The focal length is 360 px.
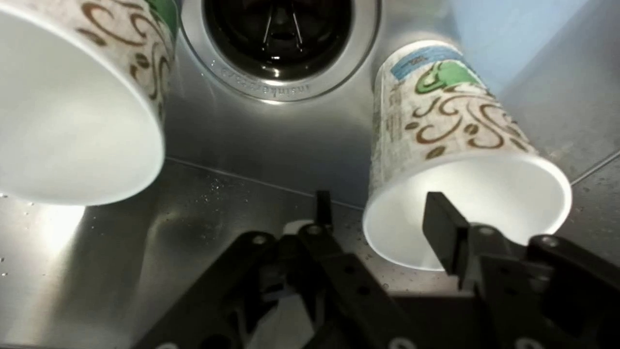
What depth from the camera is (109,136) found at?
0.140m

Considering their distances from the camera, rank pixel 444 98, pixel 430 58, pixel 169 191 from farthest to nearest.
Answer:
pixel 169 191
pixel 430 58
pixel 444 98

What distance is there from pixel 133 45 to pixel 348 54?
5.63 inches

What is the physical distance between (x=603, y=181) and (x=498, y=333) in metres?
0.320

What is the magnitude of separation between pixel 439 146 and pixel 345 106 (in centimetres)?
12.8

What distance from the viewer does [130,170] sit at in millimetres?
139

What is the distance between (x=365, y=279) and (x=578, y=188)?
313 millimetres

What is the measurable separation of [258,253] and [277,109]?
16.5cm

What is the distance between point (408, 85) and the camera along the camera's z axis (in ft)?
0.601

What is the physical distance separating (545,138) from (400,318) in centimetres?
26.7

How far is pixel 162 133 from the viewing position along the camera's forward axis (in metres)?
0.120

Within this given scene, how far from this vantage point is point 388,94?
0.639ft

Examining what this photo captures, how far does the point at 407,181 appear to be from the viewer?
0.145 m

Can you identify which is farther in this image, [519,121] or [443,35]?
[519,121]

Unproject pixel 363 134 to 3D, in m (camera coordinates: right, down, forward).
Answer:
(0.039, -0.032, 0.276)

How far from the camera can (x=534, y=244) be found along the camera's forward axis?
118mm

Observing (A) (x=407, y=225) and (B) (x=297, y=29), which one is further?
(B) (x=297, y=29)

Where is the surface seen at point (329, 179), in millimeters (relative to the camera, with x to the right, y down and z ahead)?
(14, 3, 308)

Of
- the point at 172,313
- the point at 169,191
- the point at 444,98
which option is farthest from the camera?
the point at 169,191

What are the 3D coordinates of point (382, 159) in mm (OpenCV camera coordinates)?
(32, -8, 163)

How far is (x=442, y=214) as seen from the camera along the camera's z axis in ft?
0.480

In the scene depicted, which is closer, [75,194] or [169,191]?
[75,194]

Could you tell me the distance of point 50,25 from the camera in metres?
0.093
